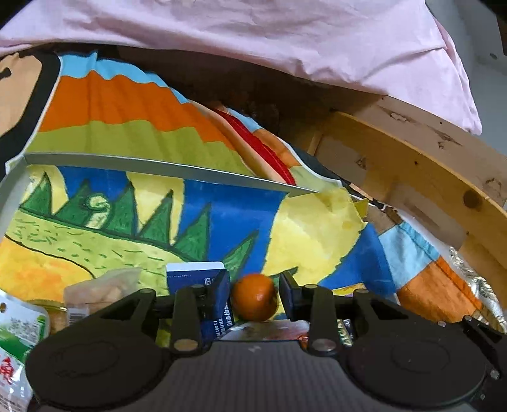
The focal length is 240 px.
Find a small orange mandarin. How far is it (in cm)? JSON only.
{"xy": [255, 296], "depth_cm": 14.5}
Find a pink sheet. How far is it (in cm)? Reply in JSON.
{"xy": [253, 38], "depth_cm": 26.9}
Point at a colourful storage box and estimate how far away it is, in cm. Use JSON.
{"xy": [158, 168], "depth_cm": 18.9}
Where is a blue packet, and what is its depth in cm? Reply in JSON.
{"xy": [185, 278], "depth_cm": 16.0}
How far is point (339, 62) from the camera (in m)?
0.303
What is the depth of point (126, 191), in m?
0.185
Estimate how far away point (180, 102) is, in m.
0.268
